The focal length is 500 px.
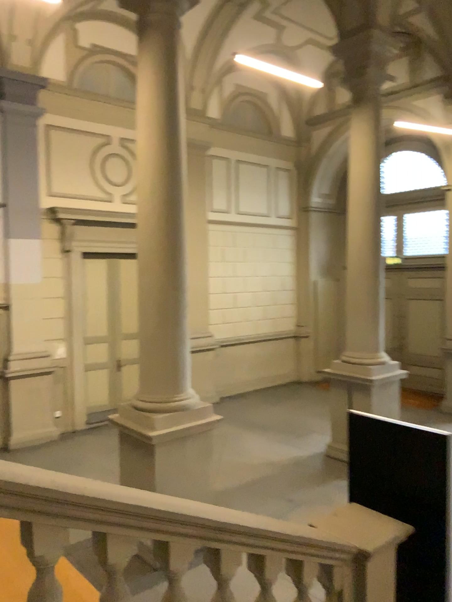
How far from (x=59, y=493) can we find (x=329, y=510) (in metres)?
2.12

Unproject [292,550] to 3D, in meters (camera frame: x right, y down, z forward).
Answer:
(0.32, 1.22, 2.45)

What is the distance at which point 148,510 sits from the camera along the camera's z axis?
191 cm

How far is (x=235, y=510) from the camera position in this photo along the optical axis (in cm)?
239

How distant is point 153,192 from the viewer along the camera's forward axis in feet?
16.4

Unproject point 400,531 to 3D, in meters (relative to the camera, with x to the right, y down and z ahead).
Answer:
(1.03, 1.38, 2.99)

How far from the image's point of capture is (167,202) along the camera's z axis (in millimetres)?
4977

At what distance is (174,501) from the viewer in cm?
205

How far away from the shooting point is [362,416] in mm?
3488

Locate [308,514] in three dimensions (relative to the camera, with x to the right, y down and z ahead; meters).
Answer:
(0.52, 1.38, 3.22)

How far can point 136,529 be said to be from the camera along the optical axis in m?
1.92

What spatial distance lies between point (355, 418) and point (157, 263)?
2445 mm

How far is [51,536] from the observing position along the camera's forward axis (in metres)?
1.73

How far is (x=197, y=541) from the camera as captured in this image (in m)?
2.12
